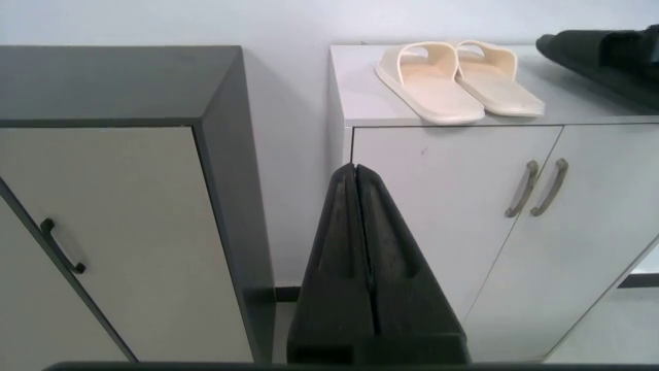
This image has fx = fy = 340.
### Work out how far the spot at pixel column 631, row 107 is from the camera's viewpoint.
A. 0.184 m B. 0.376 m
B. 0.376 m

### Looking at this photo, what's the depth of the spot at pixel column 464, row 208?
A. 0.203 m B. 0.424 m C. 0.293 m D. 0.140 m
B. 0.424 m

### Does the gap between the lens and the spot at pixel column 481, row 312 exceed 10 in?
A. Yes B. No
A. Yes

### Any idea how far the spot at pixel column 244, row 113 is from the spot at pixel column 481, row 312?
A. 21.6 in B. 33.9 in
A. 21.6 in

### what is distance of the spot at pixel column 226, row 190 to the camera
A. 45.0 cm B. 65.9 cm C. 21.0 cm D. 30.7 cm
A. 45.0 cm

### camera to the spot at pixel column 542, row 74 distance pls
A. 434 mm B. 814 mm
A. 434 mm

